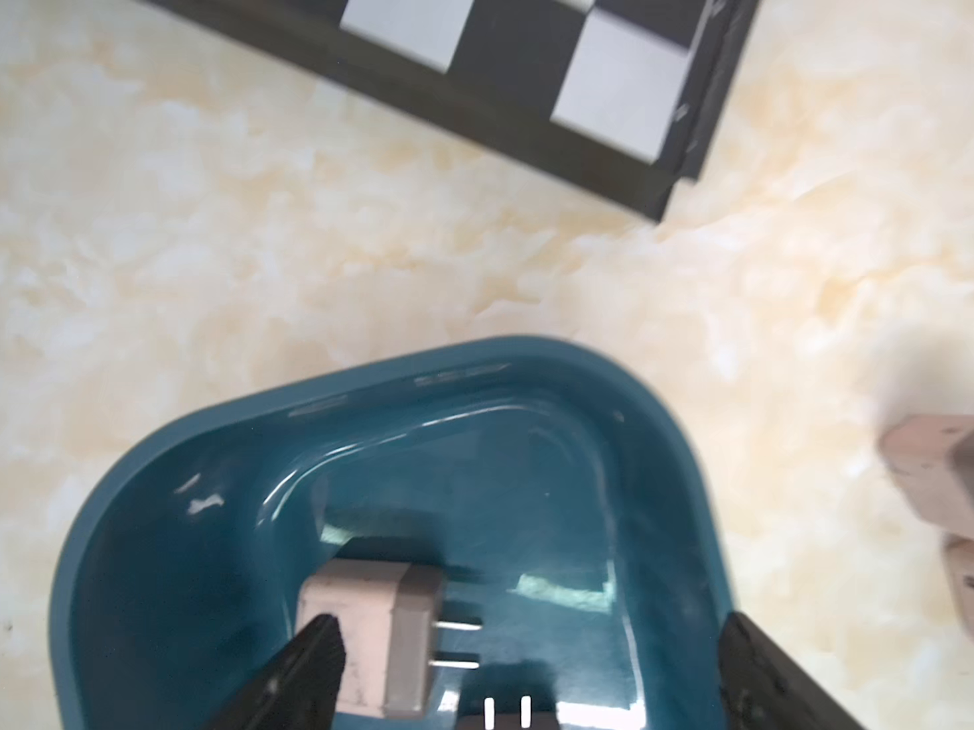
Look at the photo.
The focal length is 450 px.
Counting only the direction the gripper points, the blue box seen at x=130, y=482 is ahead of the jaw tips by 2.6 cm.
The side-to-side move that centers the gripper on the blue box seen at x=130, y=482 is 10.0 cm to the left.
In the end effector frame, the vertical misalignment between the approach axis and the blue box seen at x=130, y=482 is 1.9 cm up.
